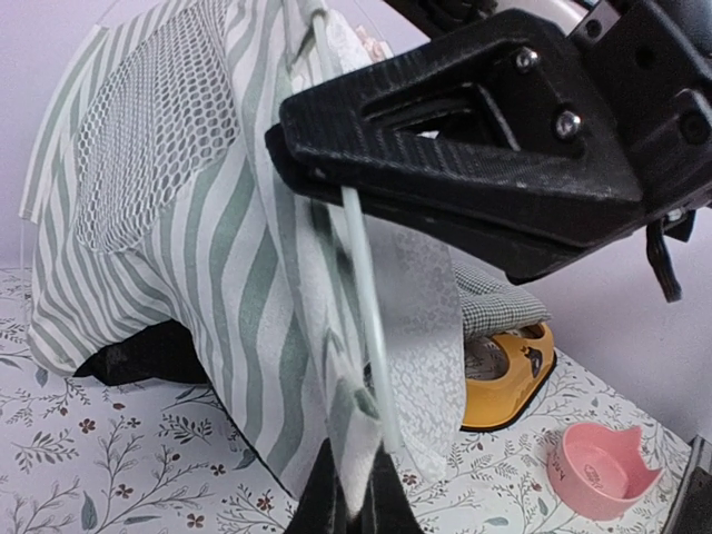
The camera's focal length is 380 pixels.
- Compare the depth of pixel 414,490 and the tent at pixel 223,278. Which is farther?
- pixel 414,490
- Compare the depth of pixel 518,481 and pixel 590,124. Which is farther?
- pixel 518,481
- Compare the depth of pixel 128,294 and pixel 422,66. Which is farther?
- pixel 128,294
